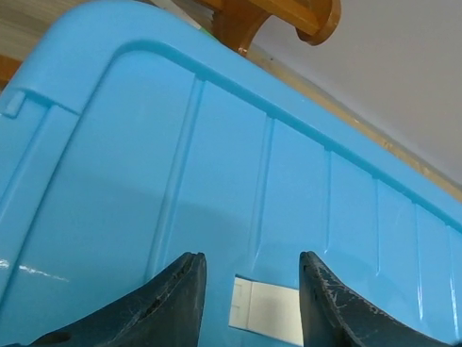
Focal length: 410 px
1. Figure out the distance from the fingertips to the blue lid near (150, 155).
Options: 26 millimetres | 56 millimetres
56 millimetres
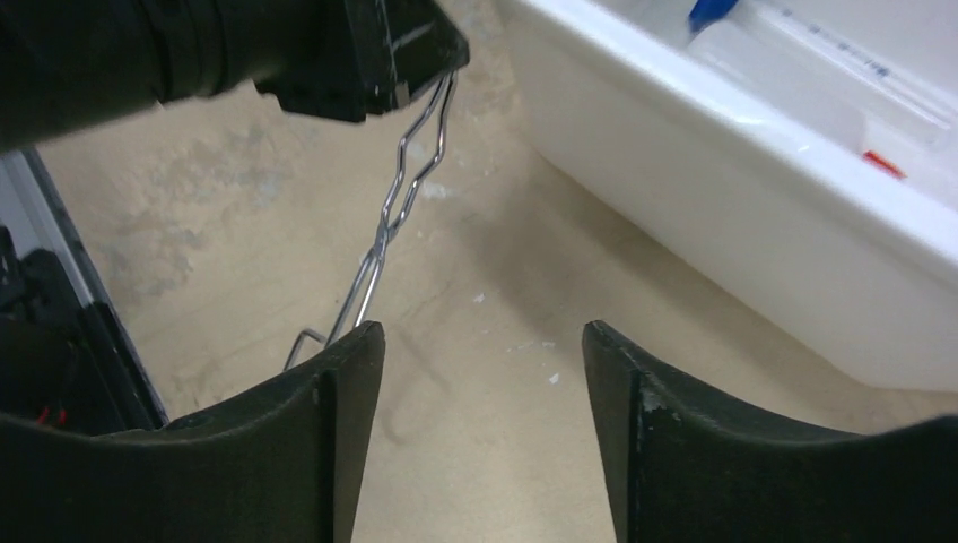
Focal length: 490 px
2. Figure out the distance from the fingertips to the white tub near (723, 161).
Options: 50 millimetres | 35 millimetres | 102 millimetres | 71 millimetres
102 millimetres
